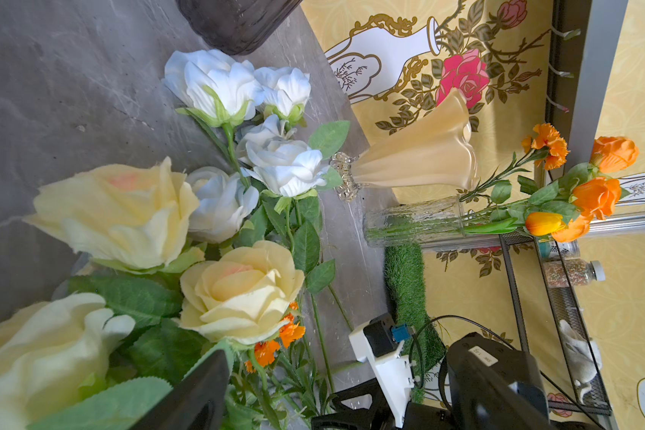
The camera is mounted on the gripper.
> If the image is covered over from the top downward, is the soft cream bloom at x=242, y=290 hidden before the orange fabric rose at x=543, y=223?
No.
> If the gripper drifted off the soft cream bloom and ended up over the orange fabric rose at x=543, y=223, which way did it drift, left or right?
Right.
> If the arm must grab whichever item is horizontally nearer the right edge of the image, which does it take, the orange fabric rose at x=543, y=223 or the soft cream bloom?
The orange fabric rose.
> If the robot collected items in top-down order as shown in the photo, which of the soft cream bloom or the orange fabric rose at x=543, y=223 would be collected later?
The soft cream bloom.
